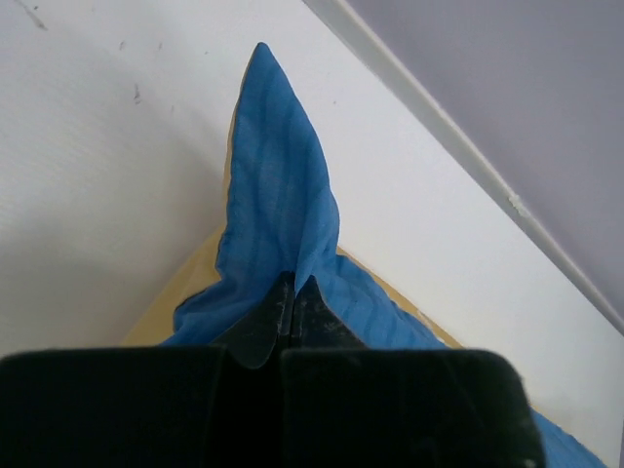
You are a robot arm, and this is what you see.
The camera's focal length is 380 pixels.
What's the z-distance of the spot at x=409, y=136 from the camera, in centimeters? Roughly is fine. 35 cm
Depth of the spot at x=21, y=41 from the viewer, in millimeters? 178 mm
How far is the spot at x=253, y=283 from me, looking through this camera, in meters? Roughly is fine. 0.15 m
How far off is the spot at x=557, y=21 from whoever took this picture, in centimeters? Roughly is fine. 27 cm
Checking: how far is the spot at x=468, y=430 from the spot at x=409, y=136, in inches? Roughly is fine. 13 in
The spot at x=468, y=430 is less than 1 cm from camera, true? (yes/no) No
